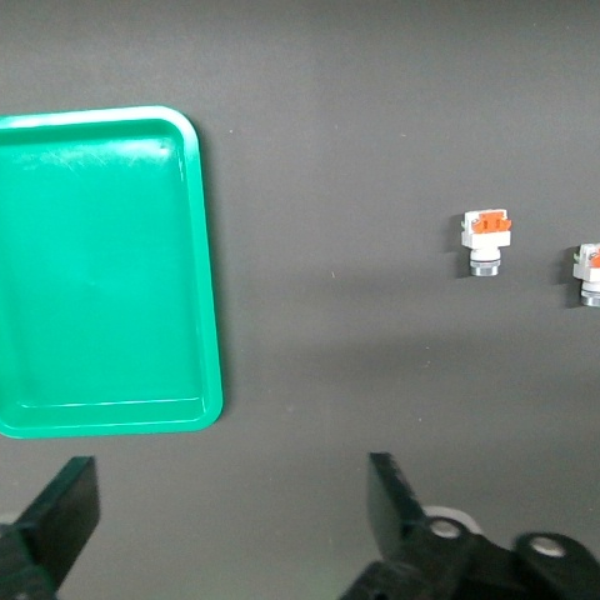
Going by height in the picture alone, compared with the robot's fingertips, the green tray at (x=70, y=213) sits higher.
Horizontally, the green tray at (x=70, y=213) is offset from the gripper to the left.
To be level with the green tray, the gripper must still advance 341 mm.
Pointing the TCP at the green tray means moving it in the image up.
